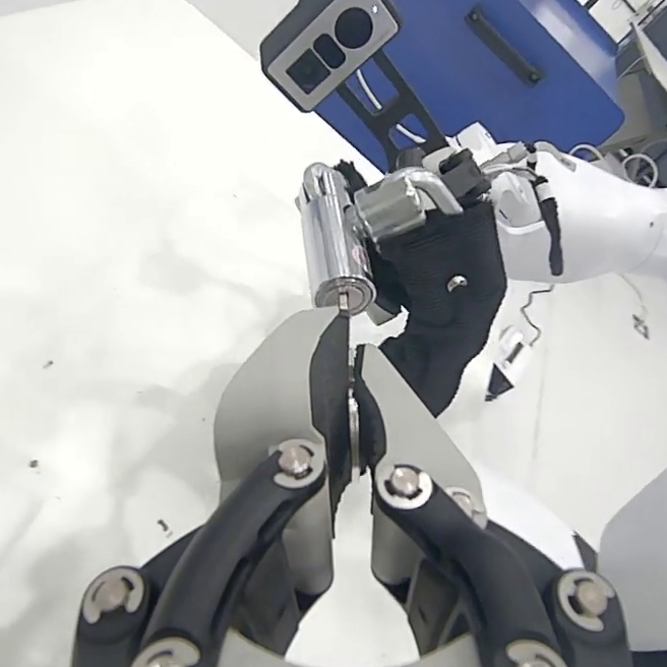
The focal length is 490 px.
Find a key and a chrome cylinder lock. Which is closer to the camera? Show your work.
Key: pixel (354, 422), depth ≈ 11.9 cm
Chrome cylinder lock: pixel (336, 241), depth ≈ 14.9 cm
Compare the depths: 11.9 < 14.9
Answer: key
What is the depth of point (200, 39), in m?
0.562
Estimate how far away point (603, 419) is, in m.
1.937
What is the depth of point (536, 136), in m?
0.737
